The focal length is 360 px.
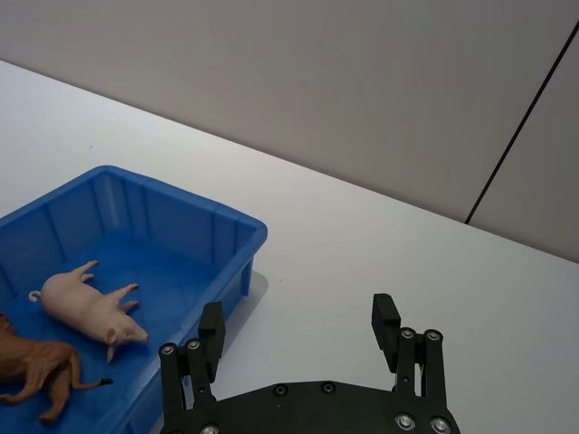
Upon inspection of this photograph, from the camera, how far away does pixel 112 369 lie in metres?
0.254

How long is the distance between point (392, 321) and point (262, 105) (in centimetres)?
42.1

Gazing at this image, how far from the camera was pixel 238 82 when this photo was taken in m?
0.511

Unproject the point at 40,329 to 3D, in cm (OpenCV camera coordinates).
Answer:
(-18.9, 8.6, 26.9)

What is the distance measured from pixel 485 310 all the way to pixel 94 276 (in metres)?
0.372

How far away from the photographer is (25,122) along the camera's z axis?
52.0 centimetres

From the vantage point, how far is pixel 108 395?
240 millimetres

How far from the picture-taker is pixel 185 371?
14.3cm

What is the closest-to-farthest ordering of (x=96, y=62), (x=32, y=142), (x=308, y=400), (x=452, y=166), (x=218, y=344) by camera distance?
1. (x=308, y=400)
2. (x=218, y=344)
3. (x=452, y=166)
4. (x=32, y=142)
5. (x=96, y=62)

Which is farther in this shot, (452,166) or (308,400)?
(452,166)

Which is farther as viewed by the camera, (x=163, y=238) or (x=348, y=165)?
(x=348, y=165)

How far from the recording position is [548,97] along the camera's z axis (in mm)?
364

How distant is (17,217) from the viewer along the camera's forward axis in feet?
0.872

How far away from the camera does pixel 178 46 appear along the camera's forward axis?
20.51 inches

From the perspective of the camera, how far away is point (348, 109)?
18.21 inches

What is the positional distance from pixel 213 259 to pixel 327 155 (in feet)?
0.821

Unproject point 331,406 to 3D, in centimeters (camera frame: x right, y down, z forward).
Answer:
(1.3, 5.7, 10.7)

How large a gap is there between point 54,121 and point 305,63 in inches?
15.20

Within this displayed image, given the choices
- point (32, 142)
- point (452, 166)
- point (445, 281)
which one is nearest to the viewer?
point (445, 281)

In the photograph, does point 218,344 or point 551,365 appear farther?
point 551,365

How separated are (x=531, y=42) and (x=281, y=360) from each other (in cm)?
38.3

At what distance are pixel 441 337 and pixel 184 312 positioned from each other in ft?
0.718

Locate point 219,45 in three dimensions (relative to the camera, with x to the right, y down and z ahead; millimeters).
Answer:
(-95, -240, 494)
